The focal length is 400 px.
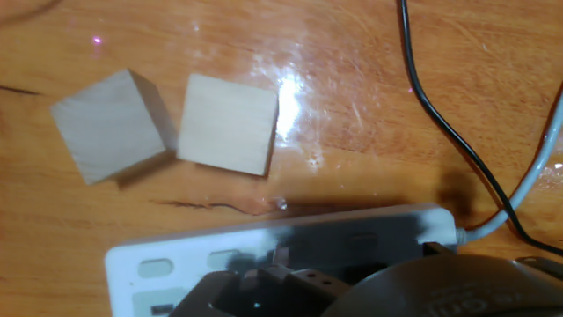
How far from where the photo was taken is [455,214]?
0.274 metres

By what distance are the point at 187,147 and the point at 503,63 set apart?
0.714 feet

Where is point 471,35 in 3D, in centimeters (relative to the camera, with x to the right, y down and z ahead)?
(12.5, -8.5, 27.2)

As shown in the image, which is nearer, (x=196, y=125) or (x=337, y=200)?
(x=196, y=125)

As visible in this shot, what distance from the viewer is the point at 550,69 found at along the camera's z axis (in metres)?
0.273

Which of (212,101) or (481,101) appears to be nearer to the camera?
(212,101)

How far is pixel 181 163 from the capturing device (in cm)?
27.1

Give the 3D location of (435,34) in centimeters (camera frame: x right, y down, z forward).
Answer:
(10.1, -8.5, 27.2)

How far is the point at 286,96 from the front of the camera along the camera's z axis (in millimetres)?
271

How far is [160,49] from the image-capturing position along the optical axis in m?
0.269

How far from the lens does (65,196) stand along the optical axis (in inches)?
10.65

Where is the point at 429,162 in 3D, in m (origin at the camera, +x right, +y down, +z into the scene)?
(0.098, 0.002, 0.273)

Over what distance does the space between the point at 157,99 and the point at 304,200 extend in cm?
11.7

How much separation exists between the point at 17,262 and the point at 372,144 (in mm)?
255

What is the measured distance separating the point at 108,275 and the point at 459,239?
22.1 centimetres

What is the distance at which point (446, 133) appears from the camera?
0.895 feet

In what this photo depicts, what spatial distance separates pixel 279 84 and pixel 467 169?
141 mm

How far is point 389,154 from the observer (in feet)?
0.894

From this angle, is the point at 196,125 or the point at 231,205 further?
the point at 231,205

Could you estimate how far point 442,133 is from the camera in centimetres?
27.3

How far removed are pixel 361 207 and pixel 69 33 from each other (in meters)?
0.229
